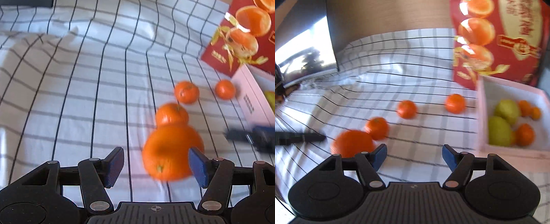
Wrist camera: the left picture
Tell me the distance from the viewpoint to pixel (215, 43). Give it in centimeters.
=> 42.3 centimeters.
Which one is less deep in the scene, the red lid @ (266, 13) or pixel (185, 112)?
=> Pixel (185, 112).
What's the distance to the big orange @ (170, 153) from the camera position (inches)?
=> 7.5 inches.
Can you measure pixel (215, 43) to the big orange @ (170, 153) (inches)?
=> 13.9 inches.
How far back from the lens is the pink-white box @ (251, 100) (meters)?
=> 0.350 meters.
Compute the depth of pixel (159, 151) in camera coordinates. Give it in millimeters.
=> 191 millimeters.
